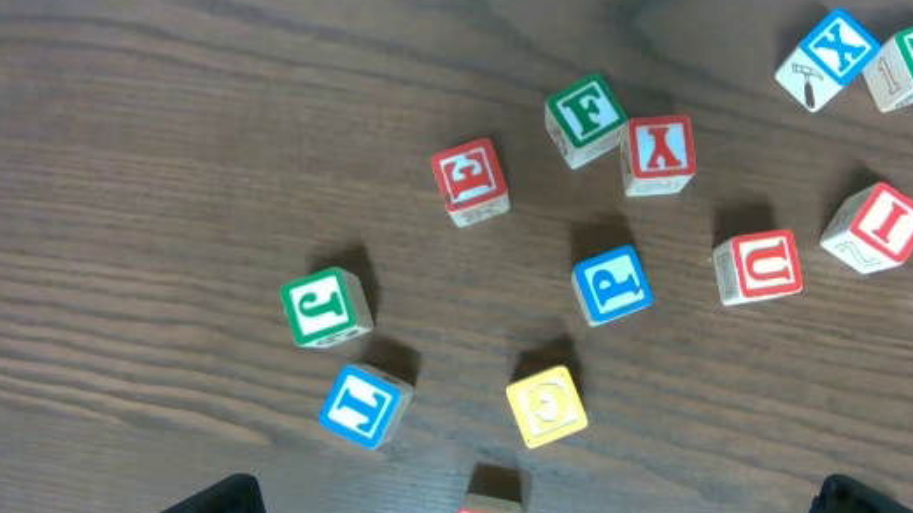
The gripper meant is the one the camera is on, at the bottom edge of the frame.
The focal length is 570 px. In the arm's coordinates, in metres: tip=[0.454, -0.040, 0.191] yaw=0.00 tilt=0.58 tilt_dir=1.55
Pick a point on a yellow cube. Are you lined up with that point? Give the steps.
Yellow cube: at (551, 417)
Going straight down, the gripper lands at: (525, 424)
Error right in the picture ≈ 0.012 m
Error up in the picture ≈ 0.003 m
Picture right, in the arm's axes = (cos(yaw), sin(yaw)) = (cos(0.00), sin(0.00)) = (1.000, 0.000)
Picture up, in the arm's axes = (-sin(yaw), cos(yaw)) = (0.000, 1.000)
Move = error right * picture right + error up * picture up = 0.012 * (1.000, 0.000) + 0.003 * (0.000, 1.000) = (0.012, 0.003) m
Target = tip + move = (0.454, -0.040) + (0.012, 0.003) = (0.466, -0.037) m
Length of the move = sqrt(0.012^2 + 0.003^2) = 0.012 m
Lined up (within 0.02 m)? 0.012 < 0.02, so yes
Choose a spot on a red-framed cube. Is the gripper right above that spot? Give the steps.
Red-framed cube: at (465, 165)
Going straight down, the gripper lands at: (525, 424)
Error right in the picture ≈ -0.030 m
Error up in the picture ≈ 0.122 m
Picture right, in the arm's axes = (cos(yaw), sin(yaw)) = (cos(0.00), sin(0.00)) = (1.000, 0.000)
Picture up, in the arm's axes = (-sin(yaw), cos(yaw)) = (0.000, 1.000)
Move = error right * picture right + error up * picture up = -0.030 * (1.000, 0.000) + 0.122 * (0.000, 1.000) = (-0.030, 0.122) m
Target = tip + move = (0.454, -0.040) + (-0.030, 0.122) = (0.424, 0.082) m
Length of the move = sqrt((-0.030)^2 + 0.122^2) = 0.126 m
Lined up (within 0.02 m)? 0.126 >= 0.02, so no
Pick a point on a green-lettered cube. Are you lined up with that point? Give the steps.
Green-lettered cube: at (325, 296)
Going straight down, the gripper lands at: (525, 424)
Error right in the picture ≈ -0.094 m
Error up in the picture ≈ 0.058 m
Picture right, in the arm's axes = (cos(yaw), sin(yaw)) = (cos(0.00), sin(0.00)) = (1.000, 0.000)
Picture up, in the arm's axes = (-sin(yaw), cos(yaw)) = (0.000, 1.000)
Move = error right * picture right + error up * picture up = -0.094 * (1.000, 0.000) + 0.058 * (0.000, 1.000) = (-0.094, 0.058) m
Target = tip + move = (0.454, -0.040) + (-0.094, 0.058) = (0.360, 0.018) m
Length of the move = sqrt((-0.094)^2 + 0.058^2) = 0.110 m
Lined up (within 0.02 m)? 0.110 >= 0.02, so no
